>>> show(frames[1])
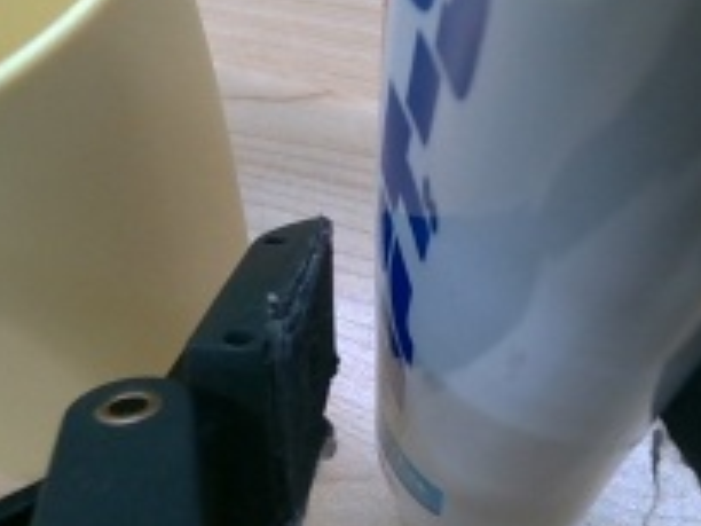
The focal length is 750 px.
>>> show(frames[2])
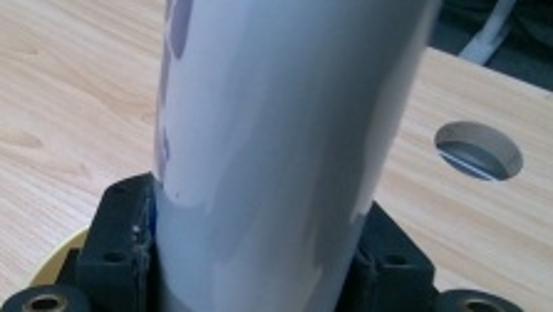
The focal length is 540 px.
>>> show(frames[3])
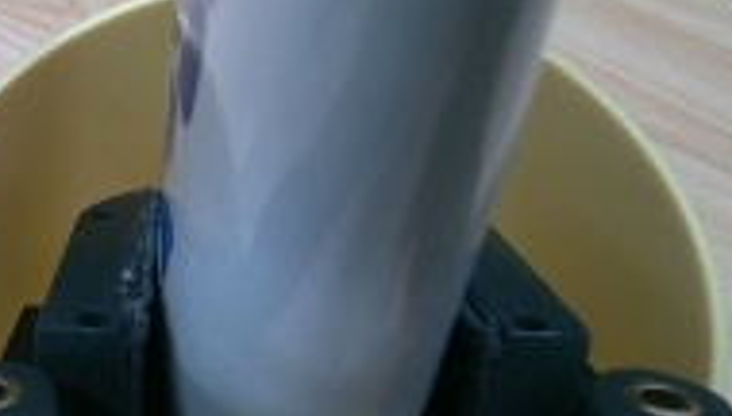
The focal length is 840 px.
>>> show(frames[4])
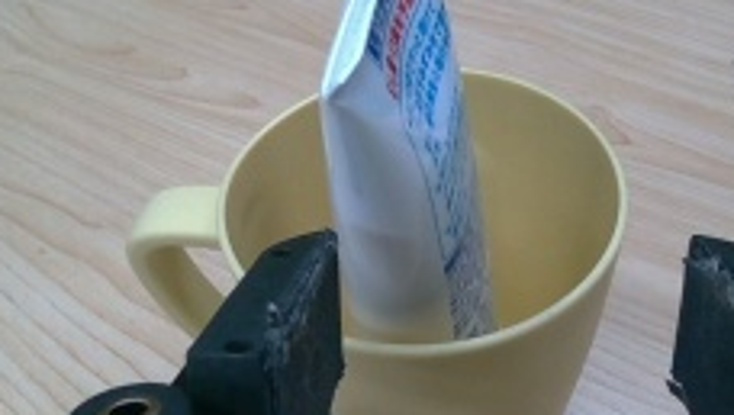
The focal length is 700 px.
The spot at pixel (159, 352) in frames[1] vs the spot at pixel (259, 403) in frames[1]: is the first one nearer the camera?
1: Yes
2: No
2
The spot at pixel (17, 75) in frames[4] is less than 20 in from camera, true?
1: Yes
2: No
1
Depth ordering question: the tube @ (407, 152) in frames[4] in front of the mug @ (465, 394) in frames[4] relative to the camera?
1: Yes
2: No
1
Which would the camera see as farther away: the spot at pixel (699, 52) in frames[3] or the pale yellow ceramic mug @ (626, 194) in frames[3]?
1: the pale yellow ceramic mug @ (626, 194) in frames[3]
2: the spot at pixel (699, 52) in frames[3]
2
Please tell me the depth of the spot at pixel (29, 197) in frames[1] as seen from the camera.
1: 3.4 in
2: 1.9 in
1
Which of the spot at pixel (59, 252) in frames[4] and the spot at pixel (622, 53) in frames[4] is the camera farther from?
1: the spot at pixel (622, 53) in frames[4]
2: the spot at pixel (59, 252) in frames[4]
1
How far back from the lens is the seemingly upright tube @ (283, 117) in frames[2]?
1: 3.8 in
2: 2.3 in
2
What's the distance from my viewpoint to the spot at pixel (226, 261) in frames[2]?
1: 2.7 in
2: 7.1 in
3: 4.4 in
1
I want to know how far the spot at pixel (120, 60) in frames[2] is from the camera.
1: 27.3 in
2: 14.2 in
2
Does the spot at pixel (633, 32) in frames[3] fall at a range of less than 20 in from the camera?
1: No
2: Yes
2
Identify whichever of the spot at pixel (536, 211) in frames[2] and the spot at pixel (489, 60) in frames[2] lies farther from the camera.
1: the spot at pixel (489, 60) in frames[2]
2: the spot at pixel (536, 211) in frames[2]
1
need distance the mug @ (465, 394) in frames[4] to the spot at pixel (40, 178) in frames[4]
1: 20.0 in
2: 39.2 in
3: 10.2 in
3
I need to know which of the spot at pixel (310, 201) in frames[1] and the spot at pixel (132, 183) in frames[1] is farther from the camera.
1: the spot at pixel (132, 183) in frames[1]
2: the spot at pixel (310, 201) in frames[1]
2
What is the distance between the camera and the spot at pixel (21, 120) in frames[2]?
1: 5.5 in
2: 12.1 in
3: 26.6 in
2
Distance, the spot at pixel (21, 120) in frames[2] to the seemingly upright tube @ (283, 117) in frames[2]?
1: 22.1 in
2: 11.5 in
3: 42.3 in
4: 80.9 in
2
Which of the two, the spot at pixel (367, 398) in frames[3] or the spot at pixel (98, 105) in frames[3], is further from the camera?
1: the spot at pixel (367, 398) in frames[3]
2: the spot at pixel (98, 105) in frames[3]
2
